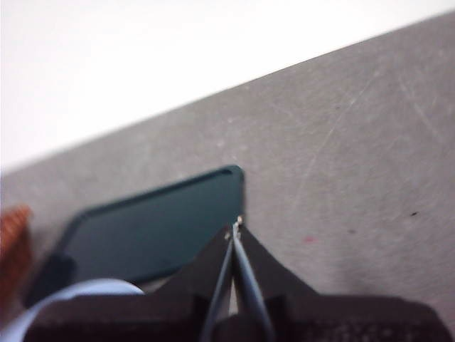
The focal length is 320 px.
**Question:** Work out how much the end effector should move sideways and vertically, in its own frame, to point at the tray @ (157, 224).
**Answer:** To center the tray @ (157, 224) on the tool axis, the gripper moves 9.1 cm left and 12.7 cm down.

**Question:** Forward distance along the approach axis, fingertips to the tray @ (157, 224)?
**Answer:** It's 22.9 cm.

